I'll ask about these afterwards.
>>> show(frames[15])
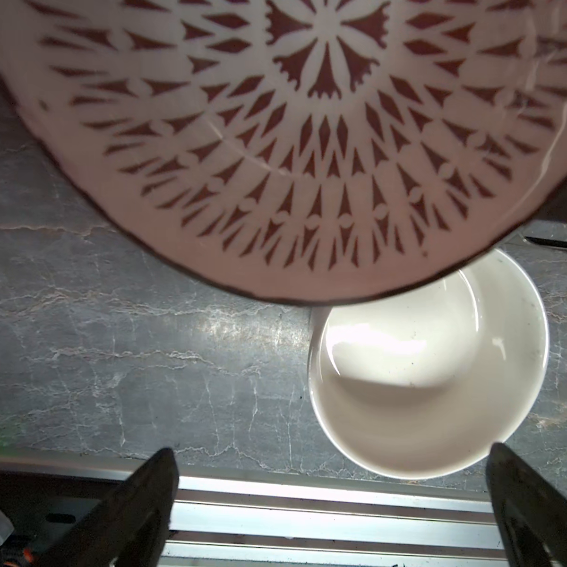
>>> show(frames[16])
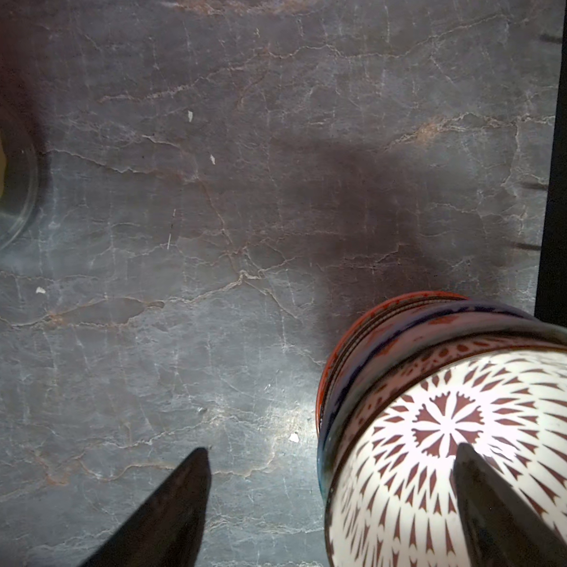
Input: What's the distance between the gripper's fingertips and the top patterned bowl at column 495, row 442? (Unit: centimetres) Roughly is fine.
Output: 9
